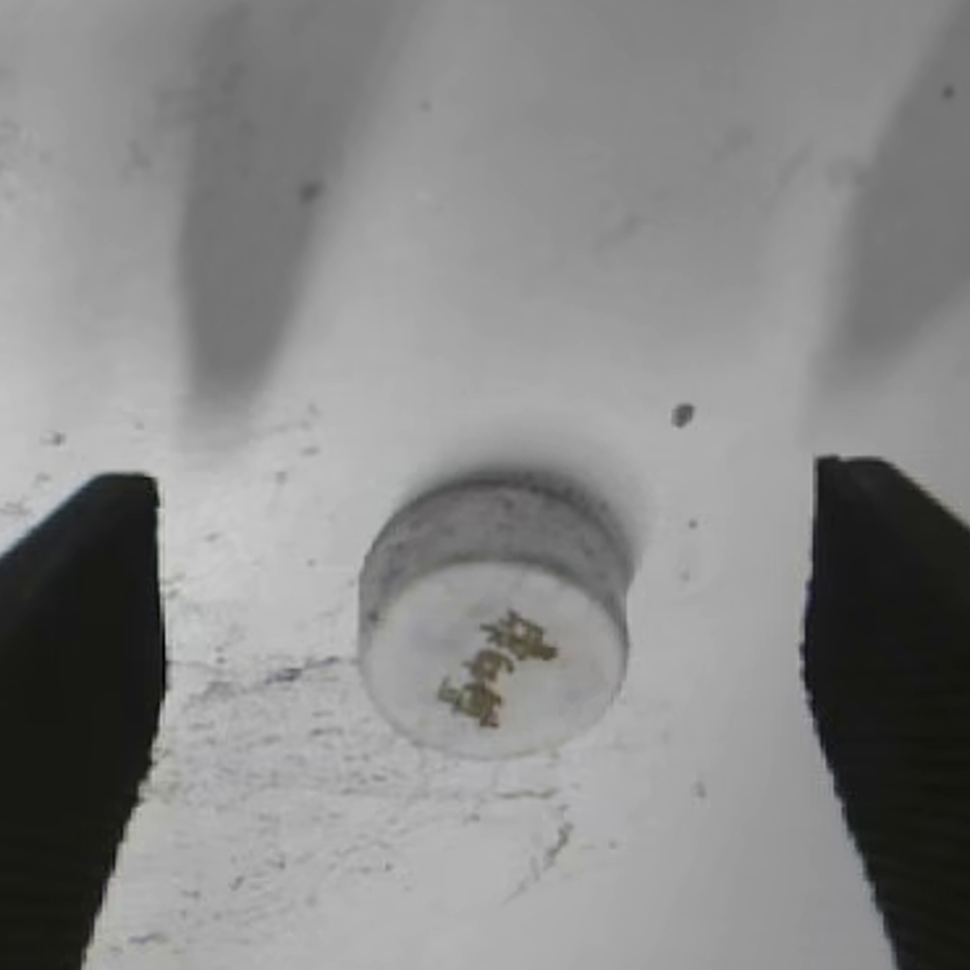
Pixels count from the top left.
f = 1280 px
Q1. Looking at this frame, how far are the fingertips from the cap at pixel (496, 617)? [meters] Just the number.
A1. 0.013

